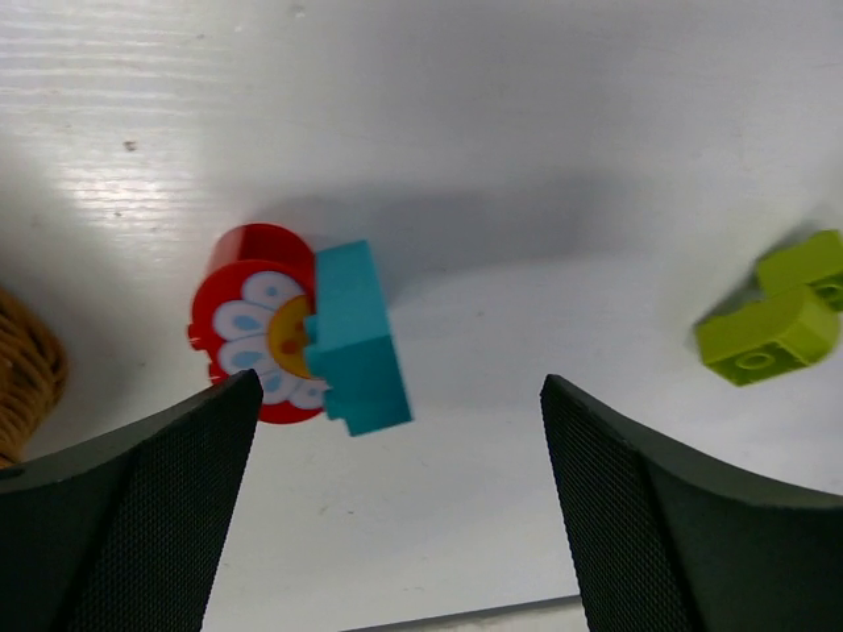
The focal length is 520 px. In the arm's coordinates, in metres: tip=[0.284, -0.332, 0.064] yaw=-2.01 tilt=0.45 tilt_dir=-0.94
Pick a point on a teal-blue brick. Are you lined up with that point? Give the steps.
Teal-blue brick: pixel (358, 340)
Spot straight below the gripper: (399, 380)
Gap right in the image: about -0.011 m
Gap up in the image: about 0.019 m
Image right, in the arm's axes = (cos(yaw), sin(yaw)) = (cos(-2.01), sin(-2.01)) = (-0.425, -0.905)
Image up, in the arm's axes = (-sin(yaw), cos(yaw)) = (0.905, -0.425)
Move = gap right * image right + gap up * image up = -0.011 * (-0.425, -0.905) + 0.019 * (0.905, -0.425) = (0.022, 0.002) m
Target = tip + move = (0.284, -0.332) + (0.022, 0.002) = (0.306, -0.330) m
Distance to move = sqrt(0.022^2 + 0.002^2) = 0.022 m
Lined up (within 0.02 m)? 0.022 >= 0.02, so no
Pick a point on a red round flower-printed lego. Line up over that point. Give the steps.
Red round flower-printed lego: pixel (256, 328)
Spot straight below the gripper: (399, 380)
Gap right in the image: about -0.040 m
Gap up in the image: about 0.009 m
Image right, in the arm's axes = (cos(yaw), sin(yaw)) = (cos(-2.01), sin(-2.01)) = (-0.425, -0.905)
Image up, in the arm's axes = (-sin(yaw), cos(yaw)) = (0.905, -0.425)
Move = gap right * image right + gap up * image up = -0.040 * (-0.425, -0.905) + 0.009 * (0.905, -0.425) = (0.025, 0.032) m
Target = tip + move = (0.284, -0.332) + (0.025, 0.032) = (0.309, -0.300) m
Distance to move = sqrt(0.025^2 + 0.032^2) = 0.041 m
Lined up already (within 0.02 m)? 0.041 >= 0.02, so no
